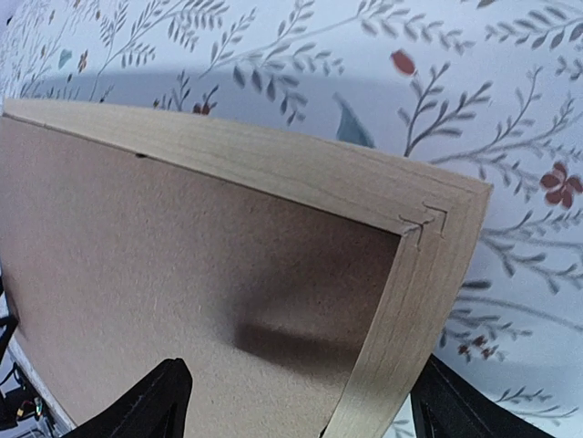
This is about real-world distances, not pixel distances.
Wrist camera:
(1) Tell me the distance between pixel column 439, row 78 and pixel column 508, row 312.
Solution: 78 mm
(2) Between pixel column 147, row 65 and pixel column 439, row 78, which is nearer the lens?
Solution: Pixel column 439, row 78
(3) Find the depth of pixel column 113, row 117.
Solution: 130 mm
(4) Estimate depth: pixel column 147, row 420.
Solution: 65 mm
